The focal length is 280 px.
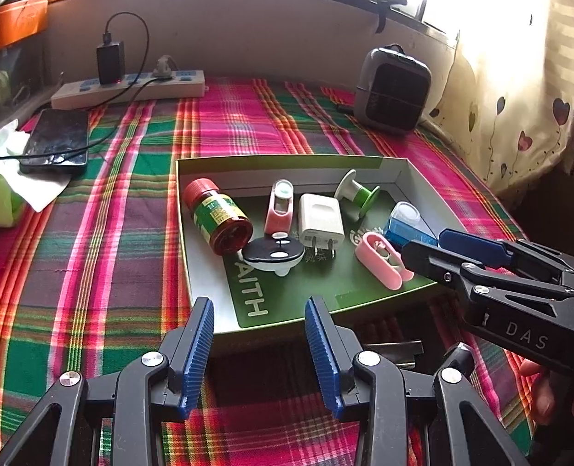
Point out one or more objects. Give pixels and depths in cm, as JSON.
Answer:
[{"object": "green tray", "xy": [281, 161], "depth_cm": 24.0}, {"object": "grey heater", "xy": [392, 92], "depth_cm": 37.7}, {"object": "green-and-white spool", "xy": [357, 195], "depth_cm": 24.2}, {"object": "red-capped bottle", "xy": [219, 220], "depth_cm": 17.5}, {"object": "phone", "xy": [56, 147], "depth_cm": 21.2}, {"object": "power strip", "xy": [154, 91], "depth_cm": 35.0}]

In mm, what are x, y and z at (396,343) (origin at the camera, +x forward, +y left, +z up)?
(169, -74, -73)

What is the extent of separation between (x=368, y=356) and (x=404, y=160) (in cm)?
26.1

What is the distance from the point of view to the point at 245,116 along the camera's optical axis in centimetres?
36.1

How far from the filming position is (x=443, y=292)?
0.667 feet

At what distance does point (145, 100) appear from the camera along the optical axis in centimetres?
35.5

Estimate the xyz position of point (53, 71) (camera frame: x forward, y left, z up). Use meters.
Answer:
(0.368, 0.479, 0.348)

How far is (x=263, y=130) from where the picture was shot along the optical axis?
1.089 feet

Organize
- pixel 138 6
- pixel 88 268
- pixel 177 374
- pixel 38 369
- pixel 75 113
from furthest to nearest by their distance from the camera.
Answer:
pixel 138 6 > pixel 75 113 > pixel 88 268 > pixel 38 369 > pixel 177 374

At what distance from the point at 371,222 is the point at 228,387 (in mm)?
187

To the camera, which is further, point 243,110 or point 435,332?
point 243,110

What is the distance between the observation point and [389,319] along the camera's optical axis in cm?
18.9

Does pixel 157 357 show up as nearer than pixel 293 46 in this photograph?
Yes

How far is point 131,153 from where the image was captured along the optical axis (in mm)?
250

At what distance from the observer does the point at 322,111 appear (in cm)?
43.2

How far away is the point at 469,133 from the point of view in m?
0.54

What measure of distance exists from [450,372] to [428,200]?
0.767ft

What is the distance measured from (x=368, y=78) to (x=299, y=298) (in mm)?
354
